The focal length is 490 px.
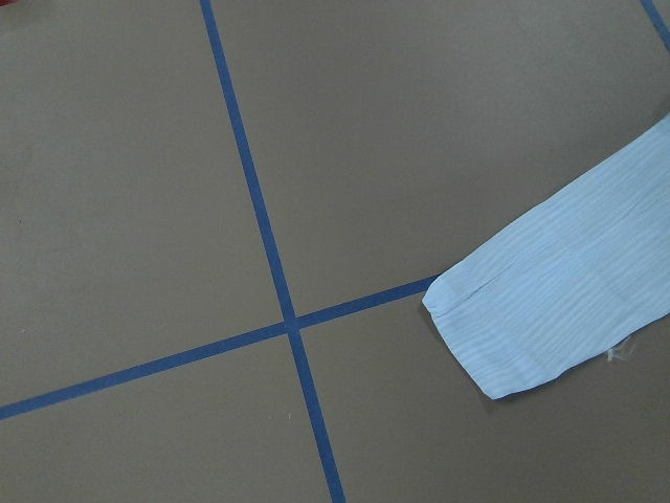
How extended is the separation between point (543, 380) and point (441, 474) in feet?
0.346

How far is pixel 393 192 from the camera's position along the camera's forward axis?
42.3 centimetres

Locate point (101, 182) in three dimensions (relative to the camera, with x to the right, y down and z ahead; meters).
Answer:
(-0.212, -0.065, 0.441)

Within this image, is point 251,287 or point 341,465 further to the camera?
point 251,287

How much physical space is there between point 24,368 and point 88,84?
0.876ft

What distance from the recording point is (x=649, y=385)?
1.219ft

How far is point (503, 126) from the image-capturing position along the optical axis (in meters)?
0.433

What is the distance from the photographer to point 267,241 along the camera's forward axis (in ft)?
1.372

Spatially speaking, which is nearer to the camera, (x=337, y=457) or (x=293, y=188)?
(x=337, y=457)

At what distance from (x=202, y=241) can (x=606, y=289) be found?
336 mm

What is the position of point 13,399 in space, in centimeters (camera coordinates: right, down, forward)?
(-26.3, 11.9, 39.5)

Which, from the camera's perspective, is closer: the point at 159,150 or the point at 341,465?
the point at 341,465

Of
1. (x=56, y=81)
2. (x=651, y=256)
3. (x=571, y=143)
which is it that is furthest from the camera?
(x=56, y=81)

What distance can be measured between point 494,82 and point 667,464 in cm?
34.0

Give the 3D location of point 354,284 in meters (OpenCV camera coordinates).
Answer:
(0.016, 0.025, 0.405)

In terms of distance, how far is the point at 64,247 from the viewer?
42.7 centimetres

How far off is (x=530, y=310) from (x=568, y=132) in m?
0.165

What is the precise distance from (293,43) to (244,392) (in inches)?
12.74

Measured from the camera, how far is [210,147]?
0.444 metres

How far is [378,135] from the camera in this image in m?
0.438

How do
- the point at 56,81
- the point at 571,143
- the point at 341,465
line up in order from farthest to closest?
the point at 56,81
the point at 571,143
the point at 341,465

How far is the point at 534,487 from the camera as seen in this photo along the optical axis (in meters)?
0.359

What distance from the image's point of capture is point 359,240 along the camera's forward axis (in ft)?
1.359
